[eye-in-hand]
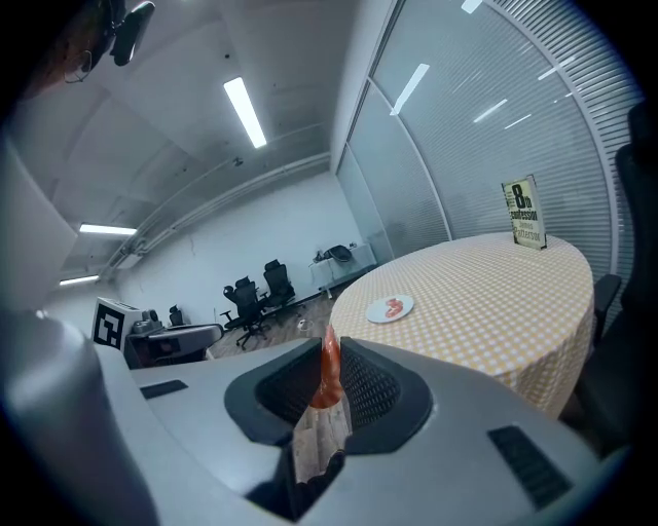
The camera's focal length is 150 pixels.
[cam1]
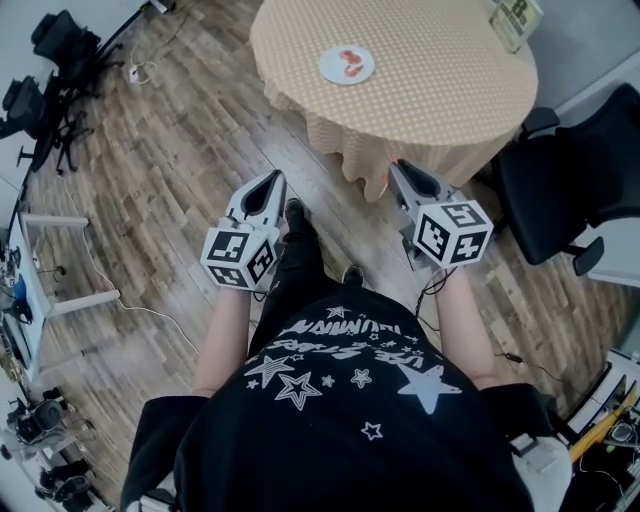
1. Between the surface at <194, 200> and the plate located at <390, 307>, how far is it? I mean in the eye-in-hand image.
Approximately 179.3 in
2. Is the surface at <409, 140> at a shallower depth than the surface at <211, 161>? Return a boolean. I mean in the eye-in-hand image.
True
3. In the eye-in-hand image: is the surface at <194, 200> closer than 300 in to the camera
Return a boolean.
True
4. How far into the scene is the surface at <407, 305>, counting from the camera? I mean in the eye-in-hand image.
Approximately 16.5 in
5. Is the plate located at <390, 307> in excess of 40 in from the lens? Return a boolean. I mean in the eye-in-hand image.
False
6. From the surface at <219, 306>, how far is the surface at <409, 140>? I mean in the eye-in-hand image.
Approximately 175.7 in
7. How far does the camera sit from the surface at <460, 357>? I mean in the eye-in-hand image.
Approximately 7.6 in
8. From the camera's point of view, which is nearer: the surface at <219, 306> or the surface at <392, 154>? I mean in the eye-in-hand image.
The surface at <392, 154>
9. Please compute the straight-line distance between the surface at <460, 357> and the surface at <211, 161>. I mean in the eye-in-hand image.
Approximately 169.7 in
